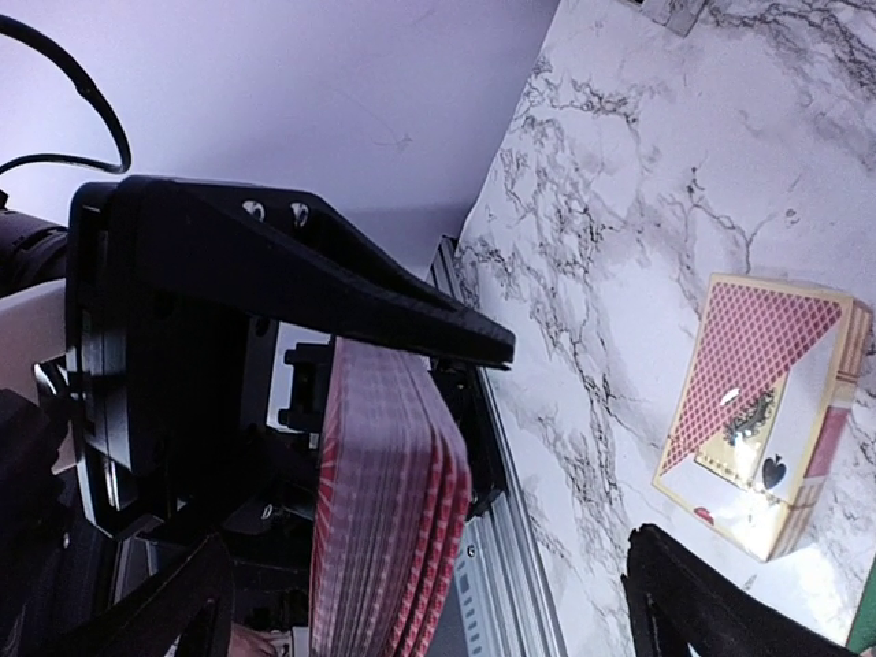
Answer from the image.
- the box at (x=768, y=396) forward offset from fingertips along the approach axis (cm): 4.3
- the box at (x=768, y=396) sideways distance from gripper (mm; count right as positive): 114
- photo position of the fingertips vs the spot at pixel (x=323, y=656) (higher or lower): higher
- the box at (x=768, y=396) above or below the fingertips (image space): above
